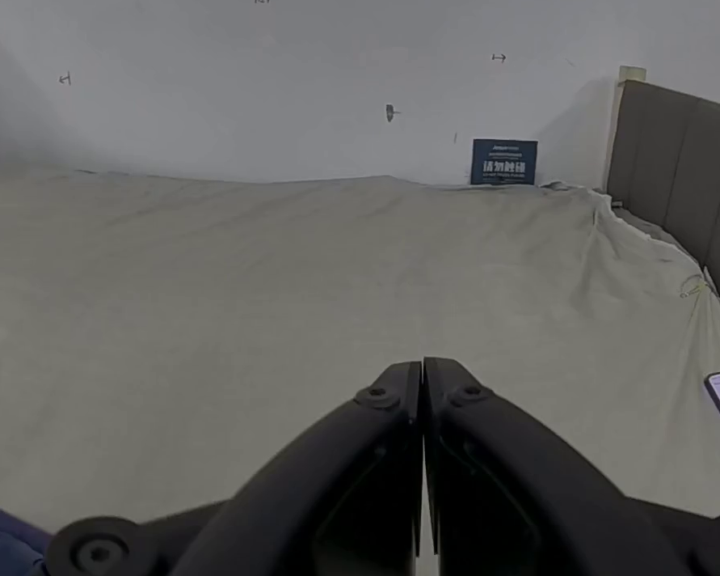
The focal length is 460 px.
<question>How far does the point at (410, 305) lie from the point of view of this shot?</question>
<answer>approx. 67 centimeters</answer>
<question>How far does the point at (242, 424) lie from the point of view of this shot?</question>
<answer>approx. 49 centimeters</answer>
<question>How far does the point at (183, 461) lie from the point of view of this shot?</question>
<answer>approx. 44 centimeters</answer>
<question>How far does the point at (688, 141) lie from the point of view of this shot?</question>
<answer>approx. 67 centimeters</answer>
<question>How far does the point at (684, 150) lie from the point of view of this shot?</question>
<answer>approx. 69 centimeters</answer>
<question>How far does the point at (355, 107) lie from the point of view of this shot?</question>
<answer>approx. 110 centimeters</answer>
